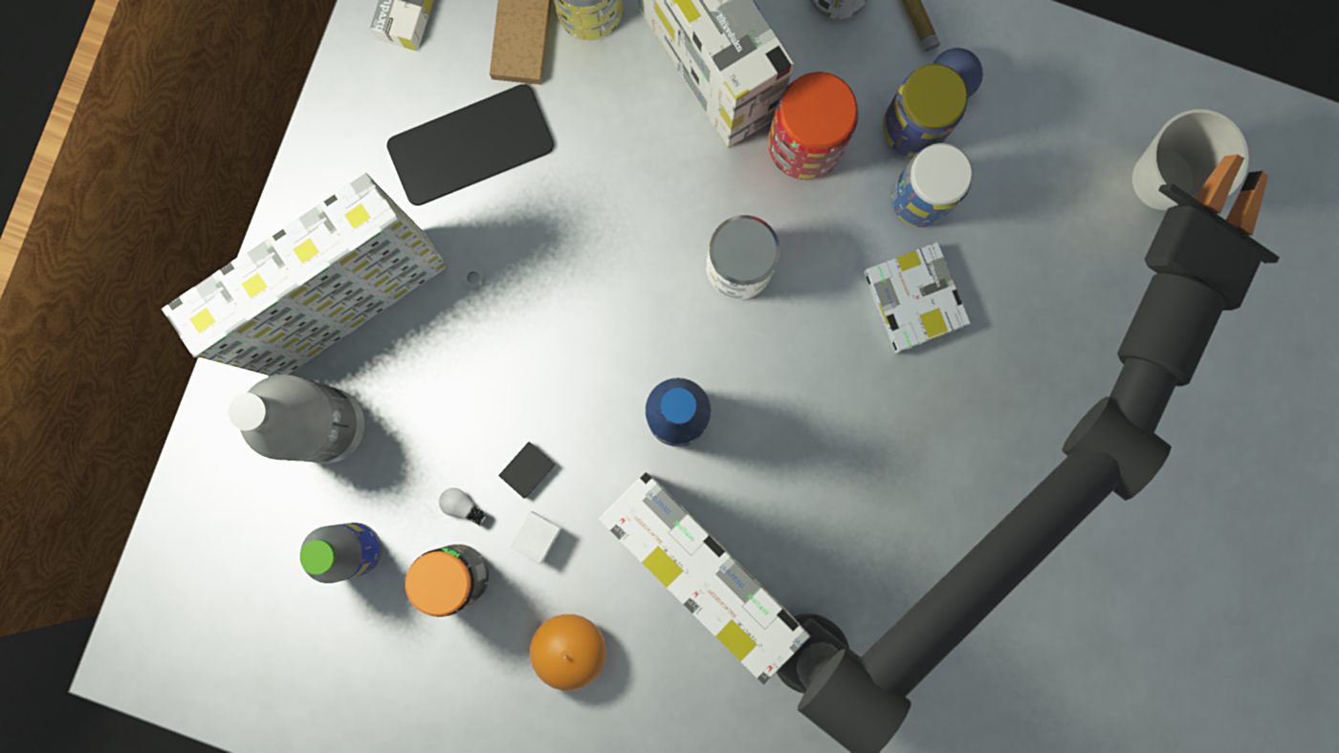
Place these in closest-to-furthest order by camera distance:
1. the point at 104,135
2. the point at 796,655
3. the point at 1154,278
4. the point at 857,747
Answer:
the point at 857,747, the point at 1154,278, the point at 796,655, the point at 104,135

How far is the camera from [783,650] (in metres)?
1.29

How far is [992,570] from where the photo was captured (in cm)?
120.8

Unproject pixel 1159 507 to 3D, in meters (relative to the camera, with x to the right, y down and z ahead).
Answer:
(0.485, 0.130, 1.580)

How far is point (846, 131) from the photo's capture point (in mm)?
1453

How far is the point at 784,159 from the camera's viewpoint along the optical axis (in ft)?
5.05

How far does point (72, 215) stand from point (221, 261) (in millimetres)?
479

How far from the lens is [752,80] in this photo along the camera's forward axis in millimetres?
1398

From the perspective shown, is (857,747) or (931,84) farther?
(931,84)

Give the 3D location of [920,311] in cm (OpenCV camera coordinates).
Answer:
(24.6, -6.3, 156.6)

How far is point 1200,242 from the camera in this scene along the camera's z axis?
1275 mm

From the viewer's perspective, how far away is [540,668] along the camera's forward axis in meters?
1.51

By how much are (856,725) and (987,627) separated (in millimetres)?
450

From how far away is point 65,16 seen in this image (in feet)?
8.03

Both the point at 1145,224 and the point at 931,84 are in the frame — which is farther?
the point at 1145,224

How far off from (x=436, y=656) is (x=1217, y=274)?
2.663ft

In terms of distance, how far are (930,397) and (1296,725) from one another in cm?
48.1
